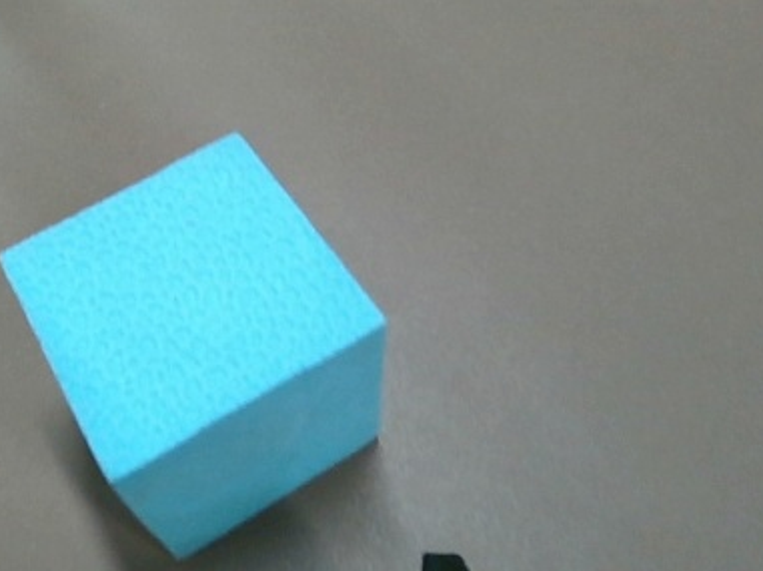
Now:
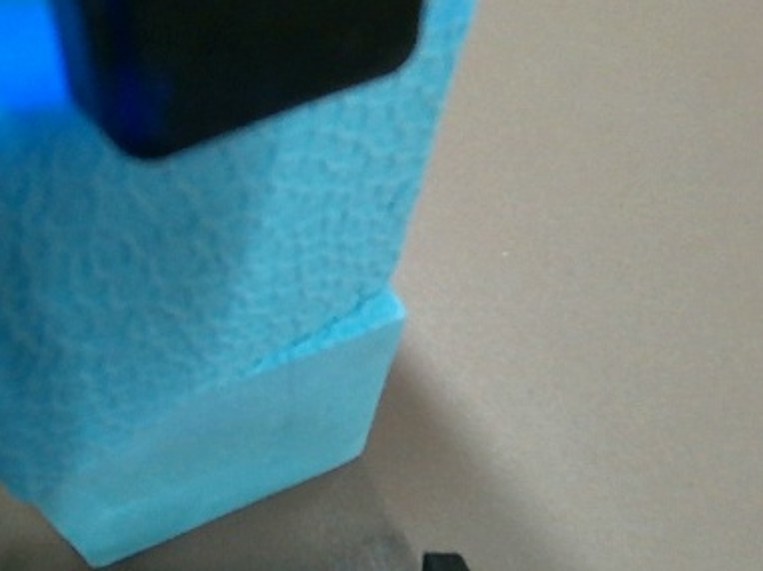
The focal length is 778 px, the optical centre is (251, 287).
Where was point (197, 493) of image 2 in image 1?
[249, 486]
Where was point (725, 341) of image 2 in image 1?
[672, 290]
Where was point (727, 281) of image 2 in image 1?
[668, 239]
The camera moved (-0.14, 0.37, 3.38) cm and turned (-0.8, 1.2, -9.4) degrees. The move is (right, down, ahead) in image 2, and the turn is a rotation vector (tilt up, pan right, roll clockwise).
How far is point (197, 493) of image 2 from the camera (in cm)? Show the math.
In image 1: (249, 486)
Lens distortion: small
Corrected for the turn = (249, 486) rotated by (0.8, -1.2, 9.4) degrees = (201, 470)
Disparity in y = 470 - 493 = -23 px
Pixels from centre = 470 - 287 = 183 px
Depth = (focal length · move down - pixels from centre · move ahead) / disparity = (778 · 0.37 - 183 · 3.38) / (-23) = (287.86 - 618.54) / (-23) = -330.68 / (-23) = 14.4 cm
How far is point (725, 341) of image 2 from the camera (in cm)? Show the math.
In image 1: (672, 290)
Lens distortion: small
Corrected for the turn = (672, 290) rotated by (0.8, -1.2, 9.4) degrees = (646, 346)
Disparity in x = 646 - 725 = -79 px
Pixels from centre = 646 - 251 = 395 px
Depth = (focal length · move right - pixels from centre · move ahead) / disparity = (778 · (-0.14) - 395 · 3.38) / (-79) = (-108.92 - 1335.1) / (-79) = -1444.02 / (-79) = 18.3 cm
